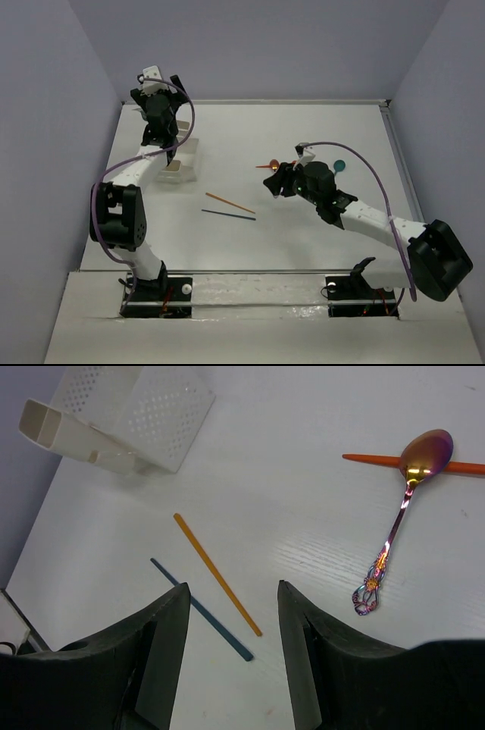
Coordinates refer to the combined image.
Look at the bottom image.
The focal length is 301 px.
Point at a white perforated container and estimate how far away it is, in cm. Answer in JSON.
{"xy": [125, 415], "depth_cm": 32.7}
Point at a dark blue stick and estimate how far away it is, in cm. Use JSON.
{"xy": [201, 610], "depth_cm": 32.1}
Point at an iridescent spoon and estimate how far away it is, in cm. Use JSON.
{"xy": [402, 505], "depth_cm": 23.6}
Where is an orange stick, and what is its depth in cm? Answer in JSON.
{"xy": [216, 573], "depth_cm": 32.1}
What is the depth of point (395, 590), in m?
0.23
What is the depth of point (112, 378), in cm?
46.7
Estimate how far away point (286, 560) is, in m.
0.29
